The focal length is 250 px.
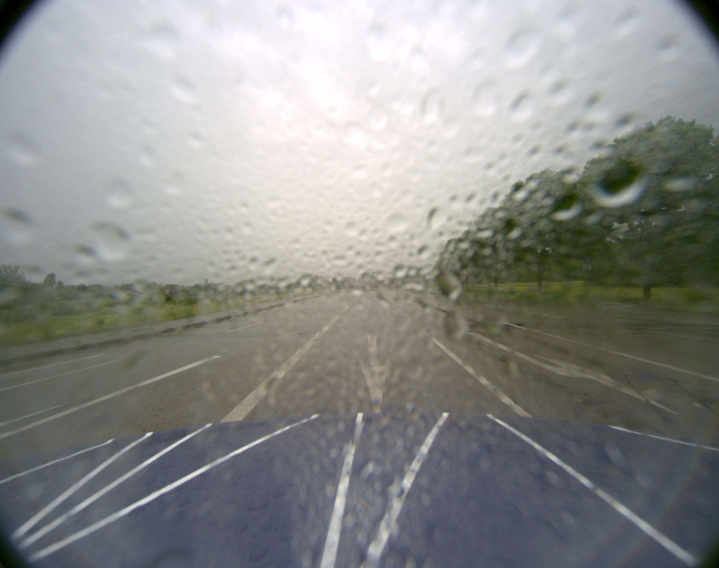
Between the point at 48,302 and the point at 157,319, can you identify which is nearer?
the point at 157,319

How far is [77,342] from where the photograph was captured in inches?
362

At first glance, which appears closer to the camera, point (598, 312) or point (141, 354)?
point (141, 354)

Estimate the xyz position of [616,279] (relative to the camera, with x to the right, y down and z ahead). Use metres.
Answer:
(48.91, -1.41, 48.31)

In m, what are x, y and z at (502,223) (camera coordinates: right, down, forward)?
(14.27, -6.36, 25.43)

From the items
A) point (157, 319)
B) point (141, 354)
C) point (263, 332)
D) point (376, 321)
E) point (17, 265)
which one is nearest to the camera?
point (141, 354)

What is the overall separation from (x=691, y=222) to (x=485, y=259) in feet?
60.7

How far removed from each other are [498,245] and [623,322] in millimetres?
19458

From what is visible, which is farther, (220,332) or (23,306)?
(23,306)

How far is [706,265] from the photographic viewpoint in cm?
3539

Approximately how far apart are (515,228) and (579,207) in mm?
6559

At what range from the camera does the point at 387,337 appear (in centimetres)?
789

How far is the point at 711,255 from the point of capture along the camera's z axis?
35001mm

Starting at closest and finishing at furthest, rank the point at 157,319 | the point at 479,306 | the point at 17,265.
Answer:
the point at 157,319 < the point at 479,306 < the point at 17,265

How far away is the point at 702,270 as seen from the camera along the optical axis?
3526 centimetres

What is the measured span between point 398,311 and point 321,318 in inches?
185

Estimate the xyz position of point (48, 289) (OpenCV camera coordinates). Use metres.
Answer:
(-37.64, 0.33, 30.38)

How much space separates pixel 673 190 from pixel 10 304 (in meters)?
56.1

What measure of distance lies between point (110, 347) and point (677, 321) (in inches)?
838

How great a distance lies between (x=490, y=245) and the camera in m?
28.8

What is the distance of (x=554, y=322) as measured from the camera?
9837 mm

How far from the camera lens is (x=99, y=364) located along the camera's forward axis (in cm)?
656

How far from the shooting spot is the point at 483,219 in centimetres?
3526
